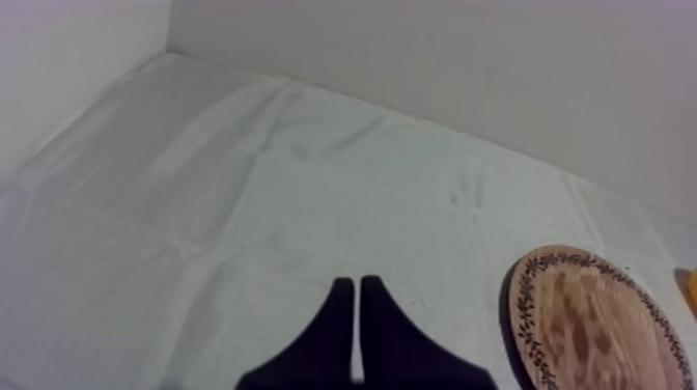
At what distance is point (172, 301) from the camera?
0.973ft

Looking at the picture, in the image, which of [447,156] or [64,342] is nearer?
[64,342]

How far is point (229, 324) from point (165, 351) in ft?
0.187

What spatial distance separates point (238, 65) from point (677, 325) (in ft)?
2.710

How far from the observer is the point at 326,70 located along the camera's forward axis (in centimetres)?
65.3

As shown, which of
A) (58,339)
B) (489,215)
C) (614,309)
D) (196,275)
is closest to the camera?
(58,339)

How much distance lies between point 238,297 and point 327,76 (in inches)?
17.75

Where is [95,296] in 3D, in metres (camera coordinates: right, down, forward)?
(-0.209, 0.081, 0.277)

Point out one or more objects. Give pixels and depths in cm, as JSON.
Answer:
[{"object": "pale wall", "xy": [467, 63], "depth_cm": 61.6}]

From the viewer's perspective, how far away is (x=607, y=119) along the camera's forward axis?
621 mm

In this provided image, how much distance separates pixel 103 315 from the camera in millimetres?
267

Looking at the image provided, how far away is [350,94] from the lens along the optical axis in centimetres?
67.1

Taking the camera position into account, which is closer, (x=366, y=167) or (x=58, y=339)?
(x=58, y=339)

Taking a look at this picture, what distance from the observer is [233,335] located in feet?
0.944

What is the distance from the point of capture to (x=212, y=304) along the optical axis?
30.4 centimetres

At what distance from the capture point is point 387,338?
0.268 ft

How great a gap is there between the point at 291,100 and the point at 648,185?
74.3cm

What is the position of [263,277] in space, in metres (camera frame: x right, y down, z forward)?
(-0.073, 0.069, 0.340)
